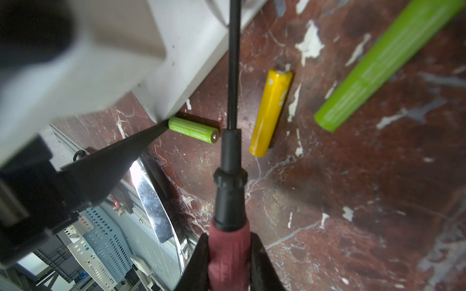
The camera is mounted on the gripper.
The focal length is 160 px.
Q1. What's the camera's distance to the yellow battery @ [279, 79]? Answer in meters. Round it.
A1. About 0.07 m.

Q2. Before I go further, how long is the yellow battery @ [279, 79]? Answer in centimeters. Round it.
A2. Probably 4 cm.

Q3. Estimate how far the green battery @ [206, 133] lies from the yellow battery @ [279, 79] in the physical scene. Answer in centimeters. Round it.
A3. 6 cm

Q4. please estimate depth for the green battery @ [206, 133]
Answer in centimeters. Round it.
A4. Roughly 11 cm from the viewpoint.

